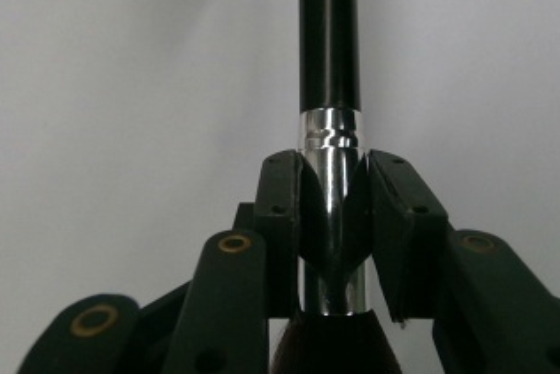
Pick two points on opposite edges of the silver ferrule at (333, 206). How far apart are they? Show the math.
Actual size: about 4.5 cm
Opposite edges: (332, 108), (335, 314)
Size in the image = sqrt((335 - 332)^2 + (314 - 108)^2) = 206 px
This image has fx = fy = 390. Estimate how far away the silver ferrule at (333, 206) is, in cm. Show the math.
Distance = focal length * actual size / size in the image = 390 * 4.5 / 206 = 8.5 cm
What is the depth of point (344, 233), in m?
0.09
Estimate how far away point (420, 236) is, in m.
0.07
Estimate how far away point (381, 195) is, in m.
0.08
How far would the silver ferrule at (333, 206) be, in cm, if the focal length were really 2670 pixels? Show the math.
Distance = focal length * actual size / size in the image = 2670 * 4.5 / 206 = 58.3 cm
